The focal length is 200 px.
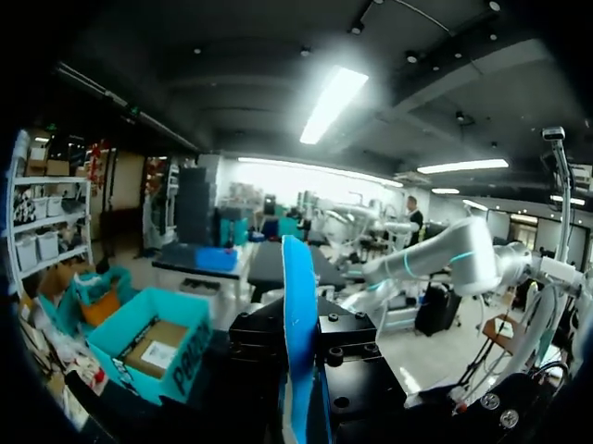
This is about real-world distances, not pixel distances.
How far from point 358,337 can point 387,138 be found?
13.875 feet

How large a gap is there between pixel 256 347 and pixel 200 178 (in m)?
1.833

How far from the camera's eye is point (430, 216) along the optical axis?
497.7cm

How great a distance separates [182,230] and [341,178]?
4.282 metres

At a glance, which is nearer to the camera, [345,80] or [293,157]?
[345,80]

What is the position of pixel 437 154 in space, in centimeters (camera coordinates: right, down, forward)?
(303.1, -161.1, 337.8)

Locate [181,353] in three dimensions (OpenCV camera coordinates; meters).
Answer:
(-0.323, 0.340, 0.368)

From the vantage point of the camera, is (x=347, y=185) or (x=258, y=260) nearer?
(x=258, y=260)

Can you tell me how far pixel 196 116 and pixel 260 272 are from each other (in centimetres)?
375.3

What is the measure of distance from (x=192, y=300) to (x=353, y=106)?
3062 mm

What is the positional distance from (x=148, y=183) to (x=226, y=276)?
3.639 m

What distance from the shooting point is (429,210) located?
4.965m

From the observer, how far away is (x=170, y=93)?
206.6 centimetres

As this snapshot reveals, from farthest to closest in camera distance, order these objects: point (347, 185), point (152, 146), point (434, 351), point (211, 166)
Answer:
point (347, 185) → point (211, 166) → point (152, 146) → point (434, 351)

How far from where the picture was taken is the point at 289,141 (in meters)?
4.639

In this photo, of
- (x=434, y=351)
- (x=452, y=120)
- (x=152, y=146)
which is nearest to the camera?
(x=434, y=351)

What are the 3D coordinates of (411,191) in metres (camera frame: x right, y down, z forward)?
(3.184, -1.046, 4.969)

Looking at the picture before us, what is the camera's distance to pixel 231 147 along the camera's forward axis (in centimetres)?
452.4

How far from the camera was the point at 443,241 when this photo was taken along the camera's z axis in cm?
37.0

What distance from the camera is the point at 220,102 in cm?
271.3

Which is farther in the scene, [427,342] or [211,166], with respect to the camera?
[211,166]

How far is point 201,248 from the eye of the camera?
4.830ft

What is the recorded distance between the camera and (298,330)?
0.252 ft
